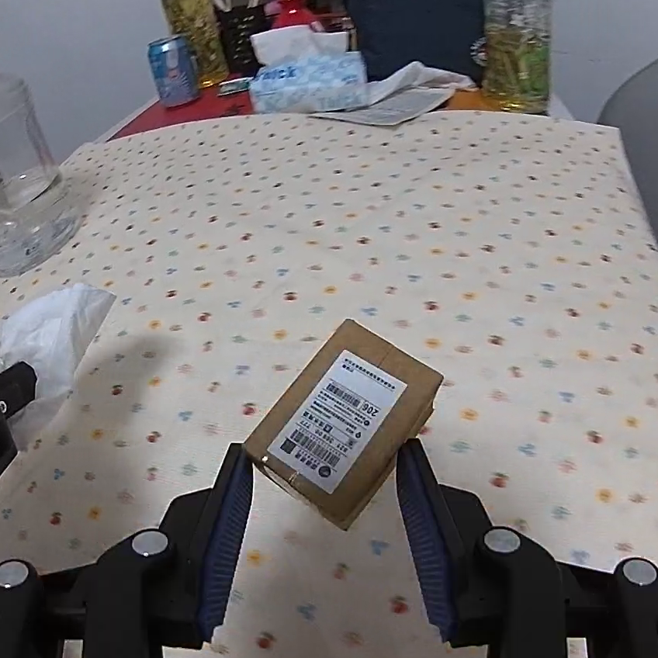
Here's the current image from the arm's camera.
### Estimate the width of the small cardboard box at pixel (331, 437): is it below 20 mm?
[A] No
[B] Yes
A

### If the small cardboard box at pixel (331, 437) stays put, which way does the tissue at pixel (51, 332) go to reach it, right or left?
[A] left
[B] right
B

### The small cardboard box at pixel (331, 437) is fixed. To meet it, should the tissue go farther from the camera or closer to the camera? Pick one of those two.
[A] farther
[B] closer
B

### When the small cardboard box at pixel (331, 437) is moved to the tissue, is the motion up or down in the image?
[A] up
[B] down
A

